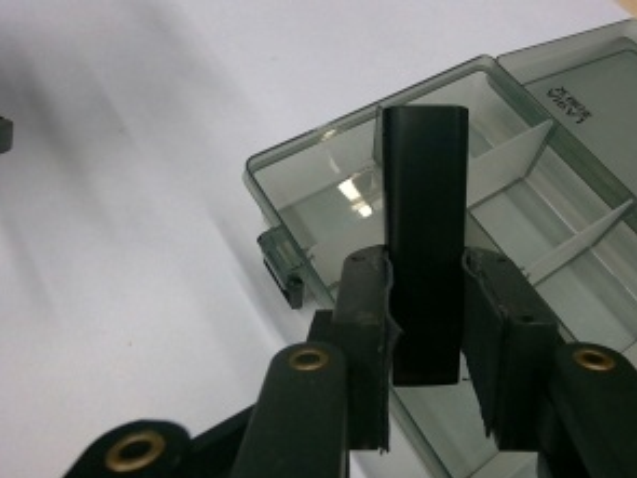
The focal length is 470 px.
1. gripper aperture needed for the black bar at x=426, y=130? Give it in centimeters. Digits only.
1.5
